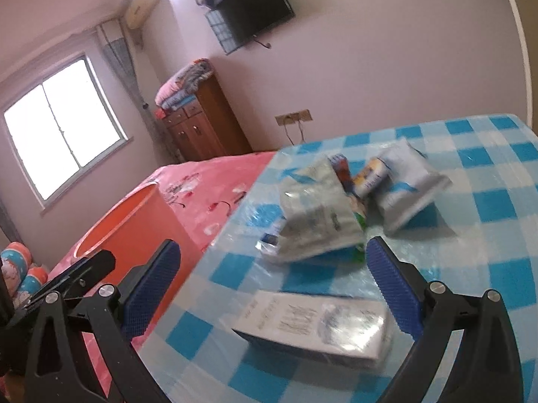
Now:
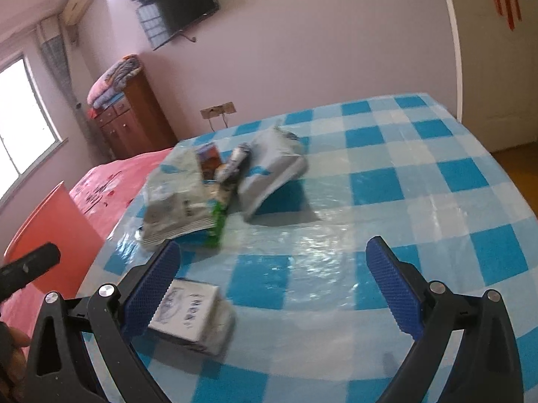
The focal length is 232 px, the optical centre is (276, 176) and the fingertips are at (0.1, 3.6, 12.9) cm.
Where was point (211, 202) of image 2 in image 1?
[355, 215]
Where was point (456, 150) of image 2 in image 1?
out of view
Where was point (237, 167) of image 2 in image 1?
[380, 182]
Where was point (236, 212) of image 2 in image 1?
[374, 226]
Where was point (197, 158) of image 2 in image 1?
[333, 170]
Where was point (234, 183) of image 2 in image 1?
[369, 197]
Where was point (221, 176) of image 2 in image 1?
[363, 190]
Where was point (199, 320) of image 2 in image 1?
[377, 337]
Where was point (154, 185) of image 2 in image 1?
[291, 196]
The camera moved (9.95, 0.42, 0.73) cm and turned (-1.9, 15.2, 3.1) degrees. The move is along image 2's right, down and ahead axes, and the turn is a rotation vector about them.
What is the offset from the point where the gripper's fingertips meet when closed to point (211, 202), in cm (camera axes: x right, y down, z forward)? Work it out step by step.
In image 1: (355, 215)
Lens distortion: too large to triangulate
Depth ≈ 26.6 cm
Right of the camera ≈ -7.7 cm
Down from the camera ≈ 3.0 cm
From the fingertips = (right, down, depth) − fingertips = (-7.7, 3.0, 26.6) − (0.1, 3.6, 12.9) = (-7.8, -0.6, 13.7) cm
Is that point where the fingertips would close? no
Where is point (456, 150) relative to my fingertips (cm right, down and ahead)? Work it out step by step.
In image 1: out of view, so can't triangulate
Depth ≈ 23.5 cm
Right of the camera ≈ 23.7 cm
Down from the camera ≈ -3.5 cm
From the fingertips = (right, down, depth) − fingertips = (23.7, -3.5, 23.5) − (0.1, 3.6, 12.9) = (23.6, -7.1, 10.6) cm
Is that point where the fingertips would close? no
